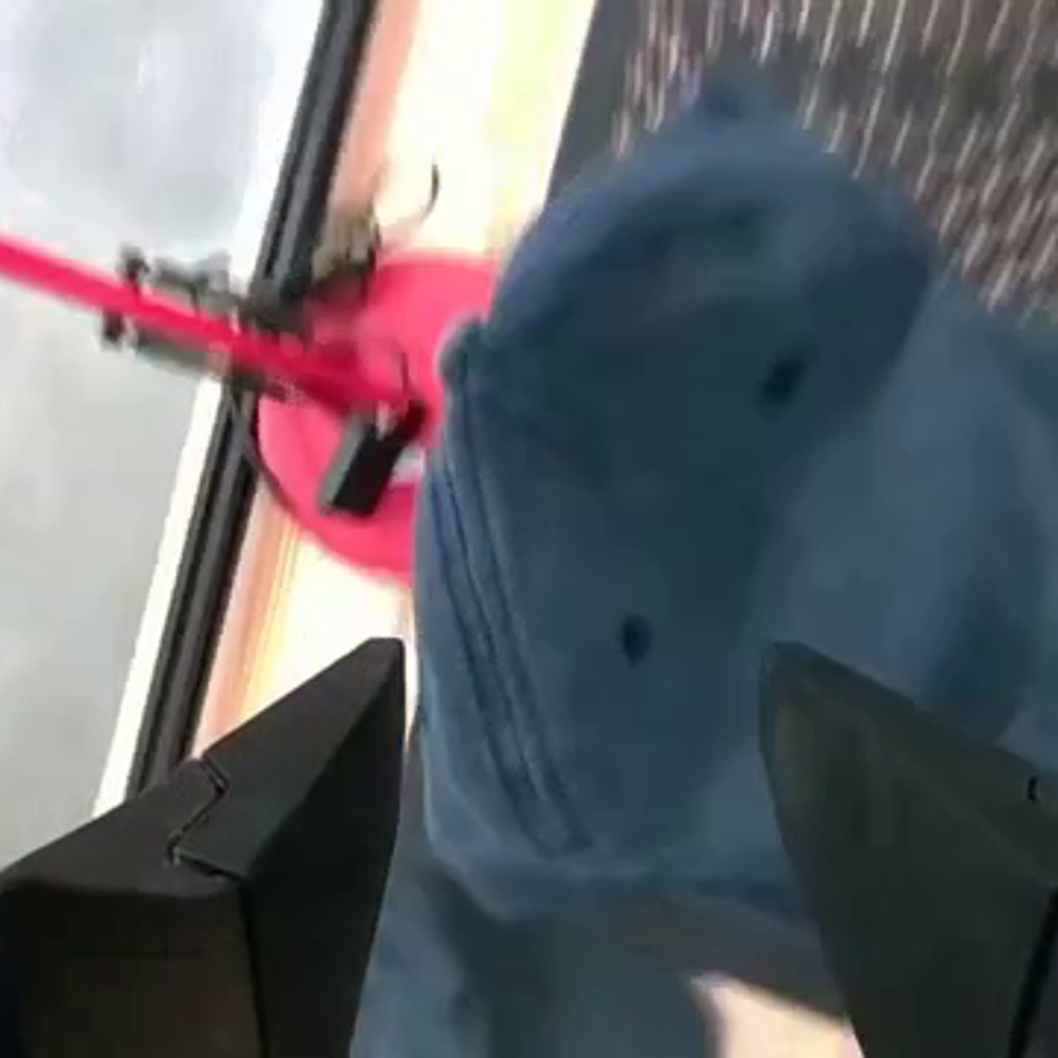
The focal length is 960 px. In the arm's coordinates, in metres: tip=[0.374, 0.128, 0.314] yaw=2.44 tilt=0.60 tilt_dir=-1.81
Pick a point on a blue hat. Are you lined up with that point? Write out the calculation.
Blue hat: at (730, 504)
Where the gripper would land if lowered vertically: (687, 706)
Gap right in the image ≈ 0.011 m
Gap up in the image ≈ 0.046 m
Image right, in the arm's axes = (cos(yaw), sin(yaw)) = (cos(2.44), sin(2.44)) = (-0.764, 0.645)
Image up, in the arm's axes = (-sin(yaw), cos(yaw)) = (-0.645, -0.764)
Move = gap right * image right + gap up * image up = 0.011 * (-0.764, 0.645) + 0.046 * (-0.645, -0.764) = (-0.038, -0.028) m
Target = tip + move = (0.374, 0.128) + (-0.038, -0.028) = (0.336, 0.100) m
Length of the move = sqrt((-0.038)^2 + (-0.028)^2) = 0.047 m
Lined up (within 0.02 m)? 0.047 >= 0.02, so no
